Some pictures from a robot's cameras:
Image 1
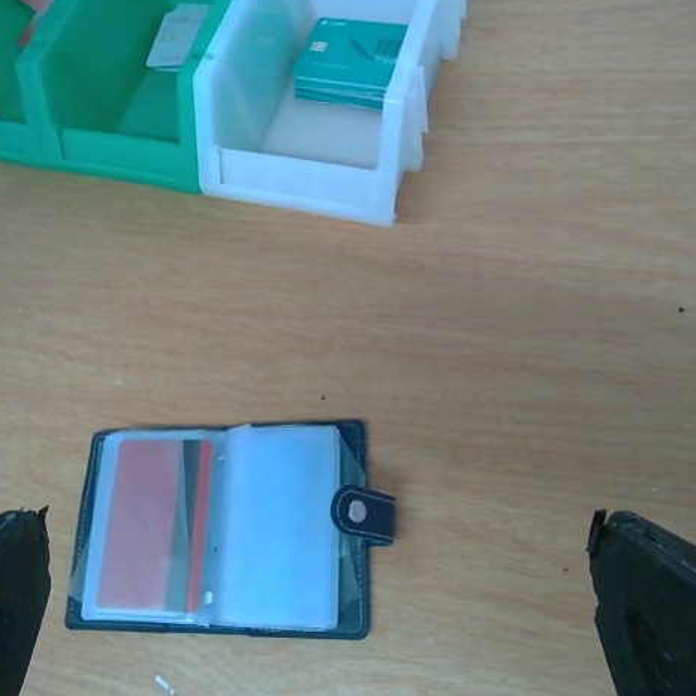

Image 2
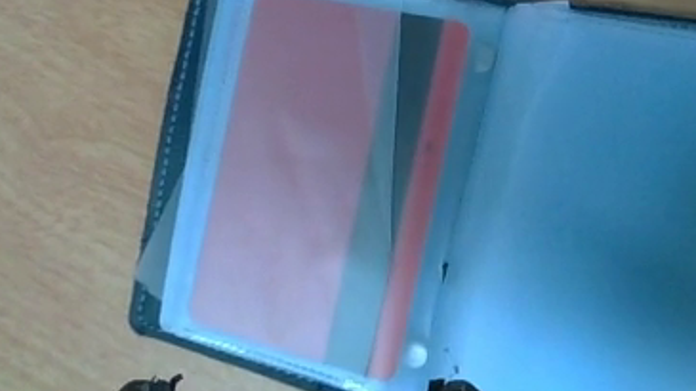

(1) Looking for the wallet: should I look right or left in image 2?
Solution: Right.
